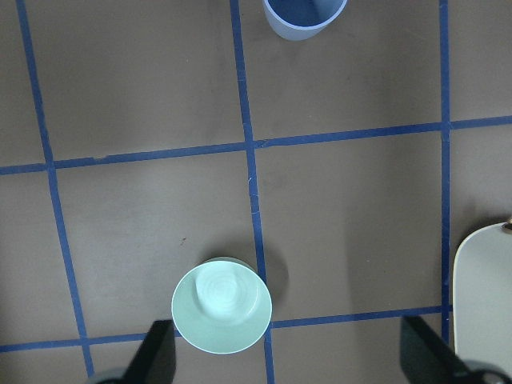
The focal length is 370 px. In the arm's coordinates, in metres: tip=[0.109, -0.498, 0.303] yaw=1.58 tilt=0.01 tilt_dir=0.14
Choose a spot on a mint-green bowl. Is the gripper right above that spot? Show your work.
Mint-green bowl: at (222, 306)
Where the gripper would land: (267, 209)
Error right in the image: about -0.062 m
Error up in the image: about -0.127 m
Image right, in the arm's axes = (cos(yaw), sin(yaw)) = (cos(1.58), sin(1.58)) = (-0.009, 1.000)
Image up, in the arm's axes = (-sin(yaw), cos(yaw)) = (-1.000, -0.009)
Move = error right * image right + error up * image up = -0.062 * (-0.009, 1.000) + (-0.127) * (-1.000, -0.009) = (0.128, -0.061) m
Target = tip + move = (0.109, -0.498) + (0.128, -0.061) = (0.237, -0.559) m
Distance to move = sqrt(0.128^2 + (-0.061)^2) = 0.142 m
Lined up (within 0.02 m)? 0.142 >= 0.02, so no
